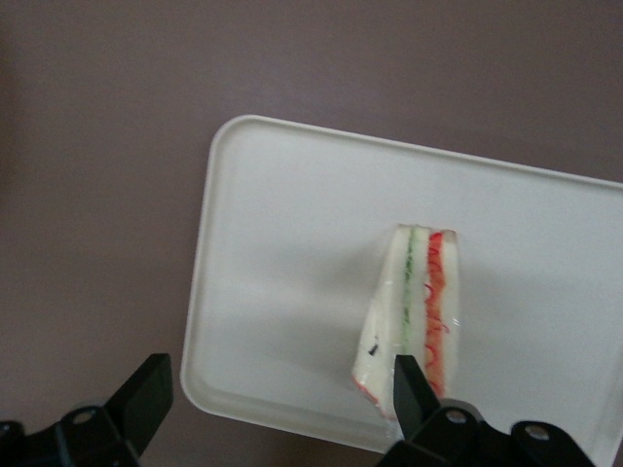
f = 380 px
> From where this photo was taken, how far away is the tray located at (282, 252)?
0.322 meters
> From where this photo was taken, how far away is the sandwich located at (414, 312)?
0.274 meters
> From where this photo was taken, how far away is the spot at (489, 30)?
0.282 meters
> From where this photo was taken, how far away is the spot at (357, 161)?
0.305 meters
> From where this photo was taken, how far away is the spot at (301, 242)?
0.319 meters
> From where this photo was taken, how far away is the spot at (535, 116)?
0.288 meters
